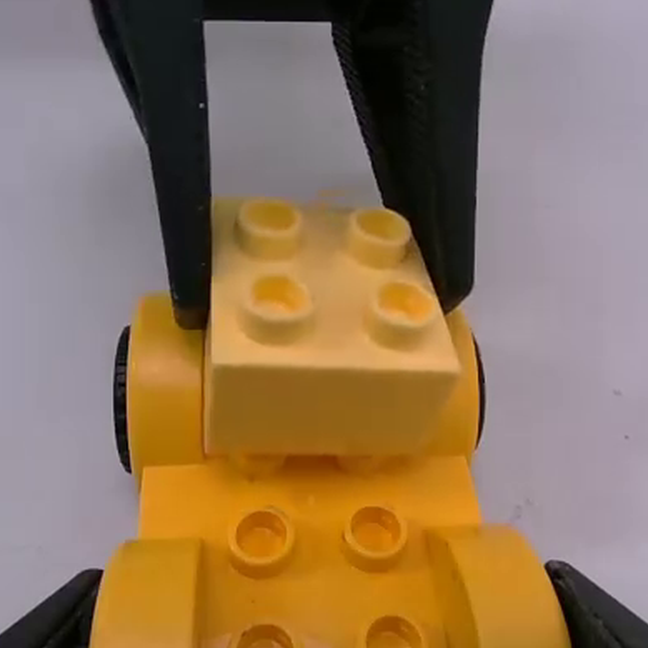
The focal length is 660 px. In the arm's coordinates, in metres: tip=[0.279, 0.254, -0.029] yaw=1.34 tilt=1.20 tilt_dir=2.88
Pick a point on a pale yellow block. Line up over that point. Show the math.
Pale yellow block: pixel (327, 348)
Going straight down, the gripper lands at: (324, 603)
Gap right in the image ~ -0.002 m
Gap up in the image ~ 0.020 m
Image right, in the arm's axes = (cos(yaw), sin(yaw)) = (cos(1.34), sin(1.34)) = (0.229, 0.973)
Image up, in the arm's axes = (-sin(yaw), cos(yaw)) = (-0.973, 0.229)
Move = gap right * image right + gap up * image up = -0.002 * (0.229, 0.973) + 0.020 * (-0.973, 0.229) = (-0.020, 0.003) m
Target = tip + move = (0.279, 0.254) + (-0.020, 0.003) = (0.259, 0.257) m
Length of the move = sqrt((-0.020)**2 + 0.003**2) = 0.02022 m
Lined up to begin with (within 0.02 m)? 0.02022 >= 0.02, so no
